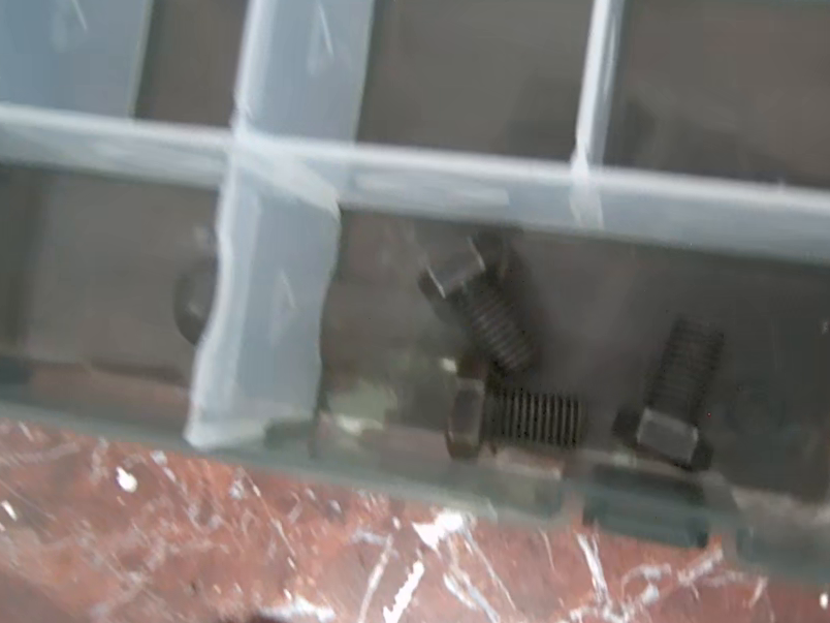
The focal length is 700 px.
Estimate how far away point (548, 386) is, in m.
0.190
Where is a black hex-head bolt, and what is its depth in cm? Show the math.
Position in the image: (658, 428)
Opposite edges: (657, 456), (706, 326)
Apparent span = sqrt((706 - 657)^2 + (456 - 326)^2) = 139 px
Physical span ≈ 3.3 cm
Distance = focal length * physical span / apparent span = 700 * 3.3 / 139 = 16.6 cm
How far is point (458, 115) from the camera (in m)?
0.199
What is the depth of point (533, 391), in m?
0.191
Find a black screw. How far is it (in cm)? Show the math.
Position in the image: (458, 281)
Opposite edges: (441, 259), (537, 357)
Apparent span = sqrt((537 - 441)^2 + (357 - 259)^2) = 137 px
Physical span ≈ 3.4 cm
Distance = focal length * physical span / apparent span = 700 * 3.4 / 137 = 17.4 cm
